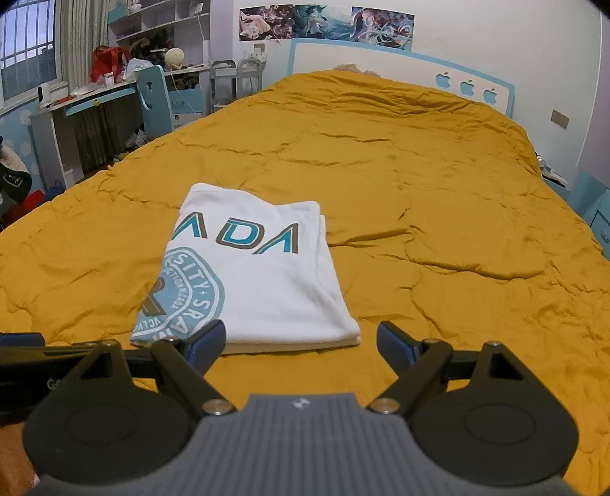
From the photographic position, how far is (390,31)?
1400 millimetres

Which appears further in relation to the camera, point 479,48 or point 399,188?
point 479,48

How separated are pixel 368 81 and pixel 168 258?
154.3 cm

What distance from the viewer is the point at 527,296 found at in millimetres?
363

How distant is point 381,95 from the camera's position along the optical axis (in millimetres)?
1346

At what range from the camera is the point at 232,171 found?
64.8 centimetres

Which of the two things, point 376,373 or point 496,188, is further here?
point 496,188

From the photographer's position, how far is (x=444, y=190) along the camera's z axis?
0.652 metres

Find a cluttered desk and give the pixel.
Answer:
(76, 103)

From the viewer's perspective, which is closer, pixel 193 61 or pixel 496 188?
pixel 496 188

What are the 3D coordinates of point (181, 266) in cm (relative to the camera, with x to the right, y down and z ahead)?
(-16.5, 1.7, 35.8)

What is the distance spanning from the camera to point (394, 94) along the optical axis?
1339mm

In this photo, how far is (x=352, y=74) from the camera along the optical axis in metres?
1.449

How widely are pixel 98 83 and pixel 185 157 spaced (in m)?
2.093

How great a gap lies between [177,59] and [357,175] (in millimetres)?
1799

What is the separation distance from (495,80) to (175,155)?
6.409 ft

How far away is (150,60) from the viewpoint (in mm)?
1794

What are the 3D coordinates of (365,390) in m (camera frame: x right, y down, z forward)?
(0.063, 0.137, 0.257)
